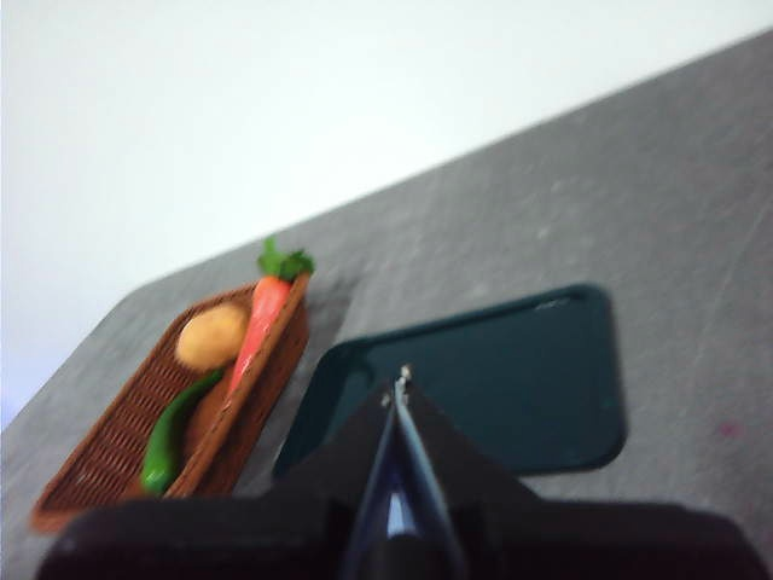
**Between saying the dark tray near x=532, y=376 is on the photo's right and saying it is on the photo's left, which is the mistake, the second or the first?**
the second

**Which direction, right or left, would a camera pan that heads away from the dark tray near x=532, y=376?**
left

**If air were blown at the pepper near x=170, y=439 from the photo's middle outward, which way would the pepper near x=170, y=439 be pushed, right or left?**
left

